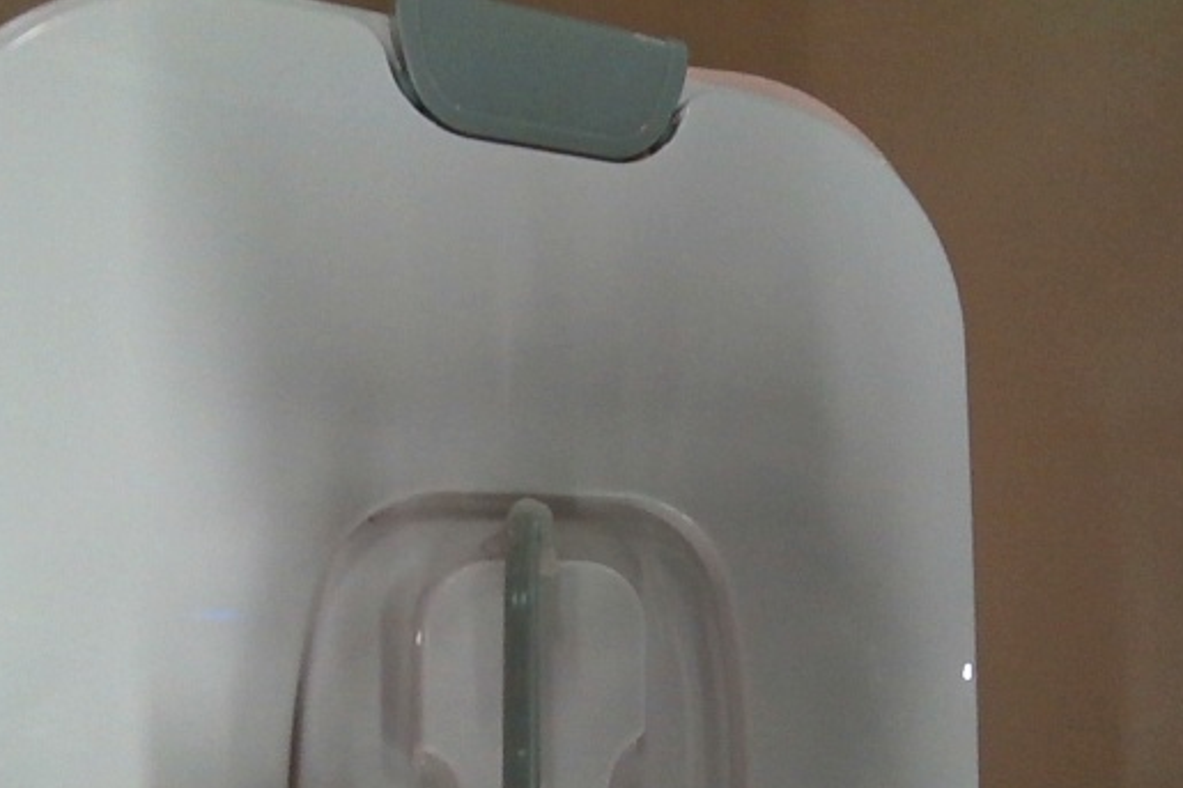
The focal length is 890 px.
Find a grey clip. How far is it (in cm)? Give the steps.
Position in the image: (506, 74)
Endpoints: (399, 48), (674, 112)
Size in the image = √((674 - 399)² + (112 - 48)²) = 282 px
True size ≈ 6.4 cm
Distance = focal length × true size / size in the image = 890 × 6.4 / 282 = 20.2 cm
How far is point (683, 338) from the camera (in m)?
0.214
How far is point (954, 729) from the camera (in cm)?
21.3
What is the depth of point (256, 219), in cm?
18.6
